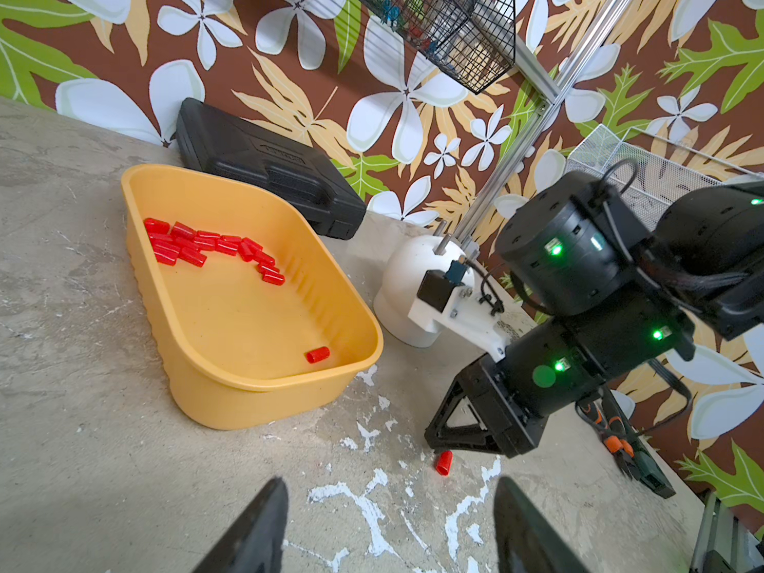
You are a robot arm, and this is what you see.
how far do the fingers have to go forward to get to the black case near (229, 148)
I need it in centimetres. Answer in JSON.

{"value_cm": 39.0}

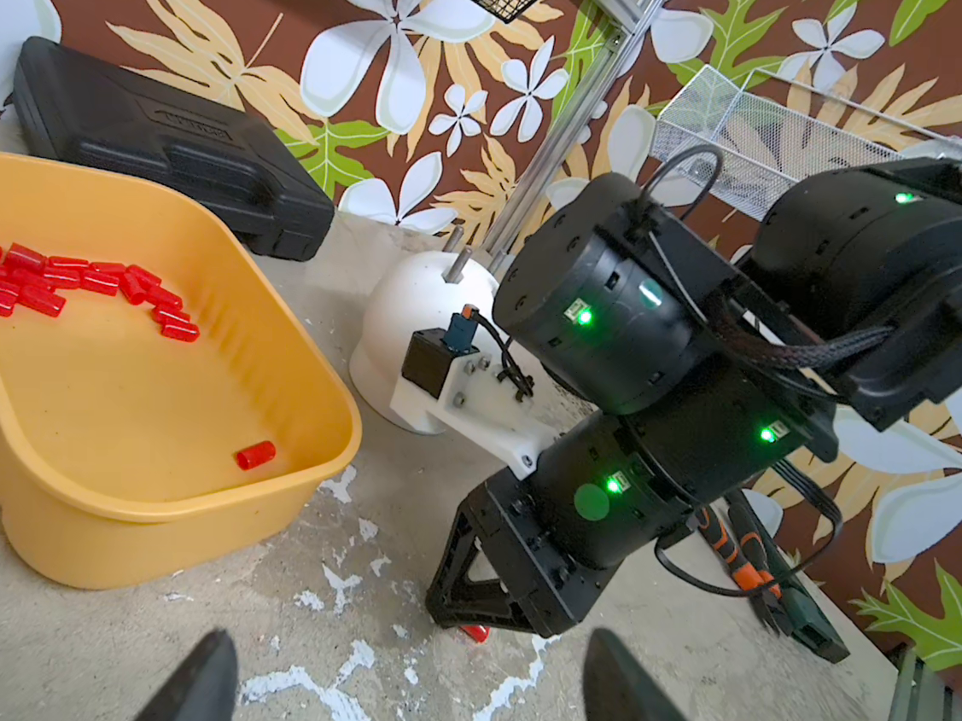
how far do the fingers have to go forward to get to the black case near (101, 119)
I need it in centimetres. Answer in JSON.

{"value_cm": 38.3}

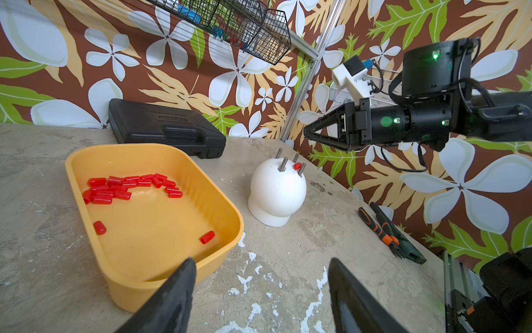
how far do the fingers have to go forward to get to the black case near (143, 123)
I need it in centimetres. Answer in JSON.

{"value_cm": 33.1}

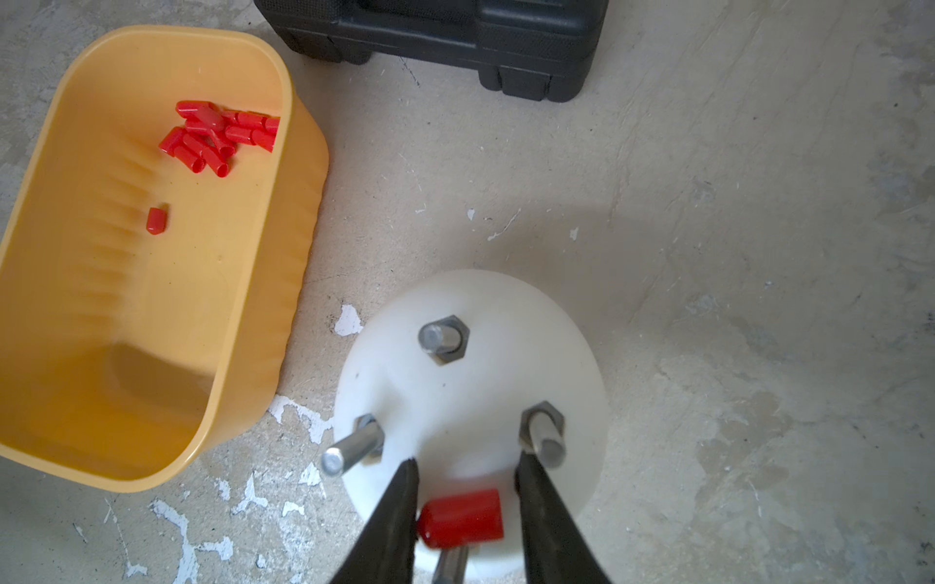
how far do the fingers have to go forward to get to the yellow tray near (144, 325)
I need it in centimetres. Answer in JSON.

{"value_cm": 14.4}

